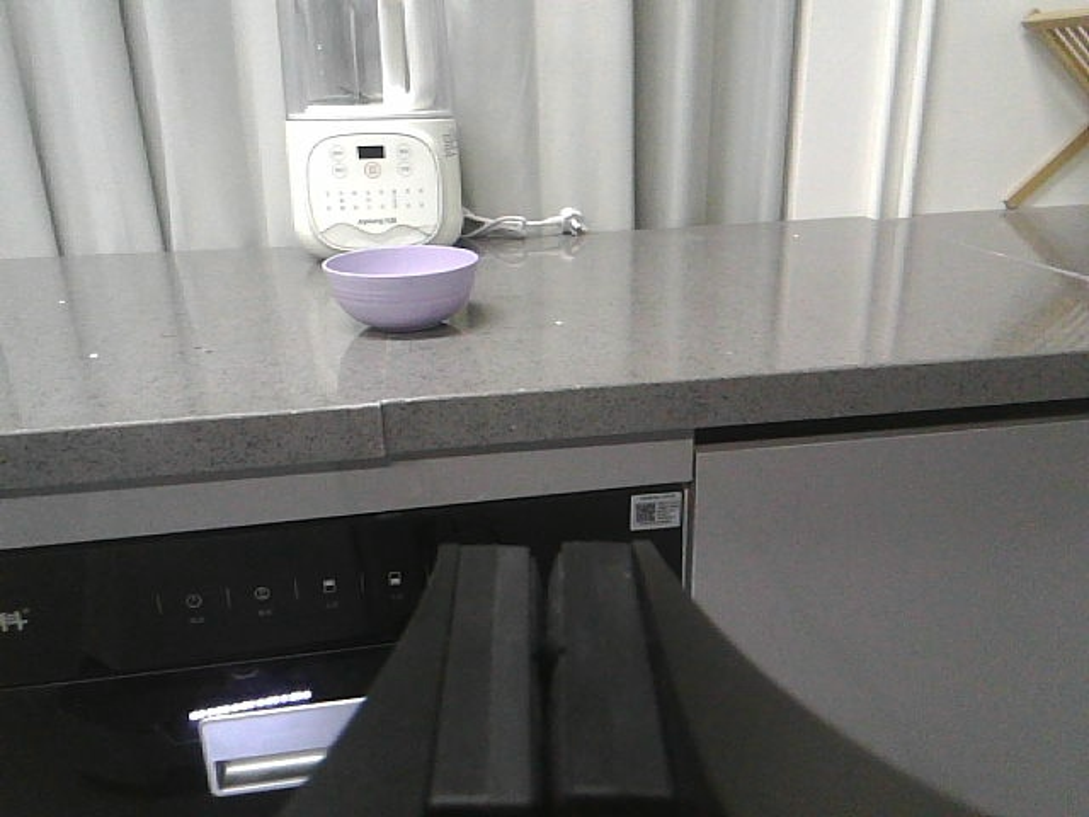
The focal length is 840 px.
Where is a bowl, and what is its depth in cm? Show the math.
Location: (392, 288)
Edges: (330, 288), (470, 288)
Size in pixels = 470 - 330 = 140 px
Actual size ≈ 11.5 cm
Distance from the camera = focal length * actual size / size in pixels = 840 * 11.5 / 140 = 69.0 cm
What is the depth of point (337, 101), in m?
0.998
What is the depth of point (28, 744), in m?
0.620
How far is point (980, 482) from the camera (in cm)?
66.7
